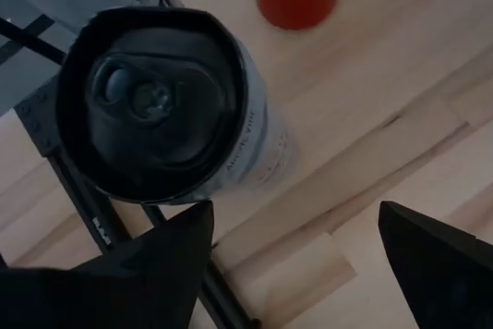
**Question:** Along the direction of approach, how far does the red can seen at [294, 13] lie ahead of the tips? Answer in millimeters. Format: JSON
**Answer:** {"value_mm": 133}

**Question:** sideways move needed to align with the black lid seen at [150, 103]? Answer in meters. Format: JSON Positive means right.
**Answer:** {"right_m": -0.043}

